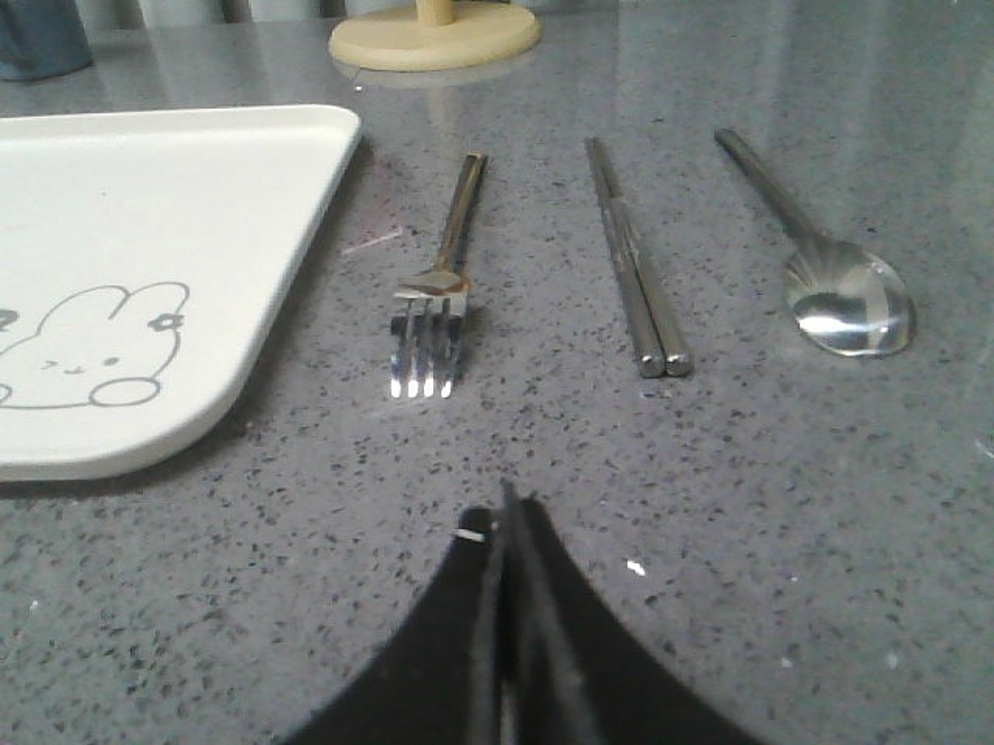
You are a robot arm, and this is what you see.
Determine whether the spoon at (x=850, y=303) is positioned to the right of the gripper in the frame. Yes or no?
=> Yes
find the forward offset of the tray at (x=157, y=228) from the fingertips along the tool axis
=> 21.9 centimeters
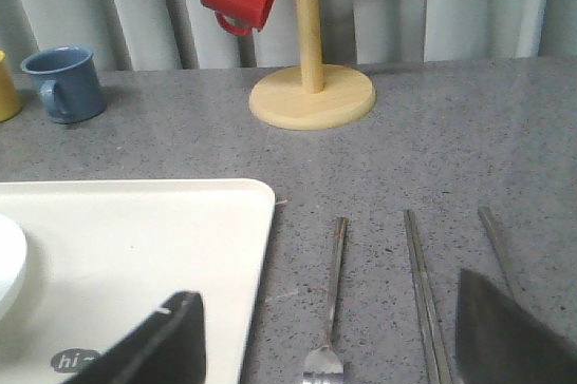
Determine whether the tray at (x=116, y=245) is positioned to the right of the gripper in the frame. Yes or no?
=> No
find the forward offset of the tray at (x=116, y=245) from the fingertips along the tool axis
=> 28.2 centimeters
